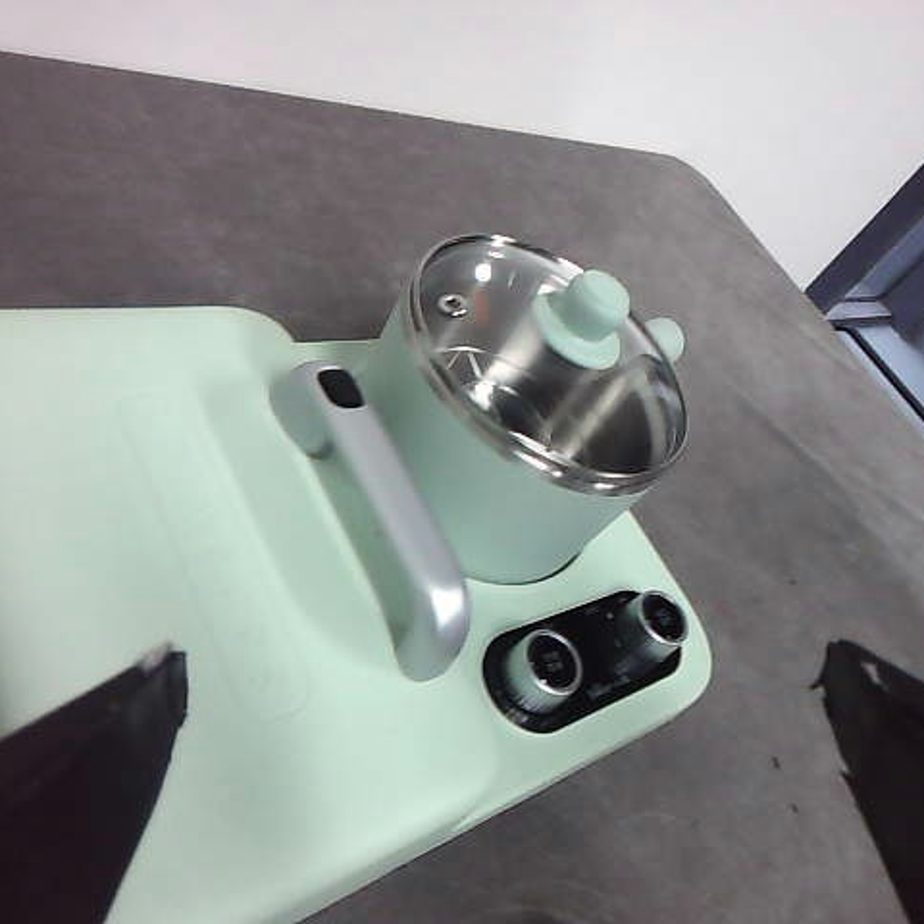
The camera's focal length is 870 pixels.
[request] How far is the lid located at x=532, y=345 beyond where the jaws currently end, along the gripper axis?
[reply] To be level with the lid located at x=532, y=345, the gripper must still advance 12.2 in.
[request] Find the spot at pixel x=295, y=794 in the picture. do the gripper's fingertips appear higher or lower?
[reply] The gripper's fingertips are higher in the picture.
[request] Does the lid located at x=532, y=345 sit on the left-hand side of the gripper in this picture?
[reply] No.
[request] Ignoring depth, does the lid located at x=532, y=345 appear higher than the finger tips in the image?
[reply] Yes.
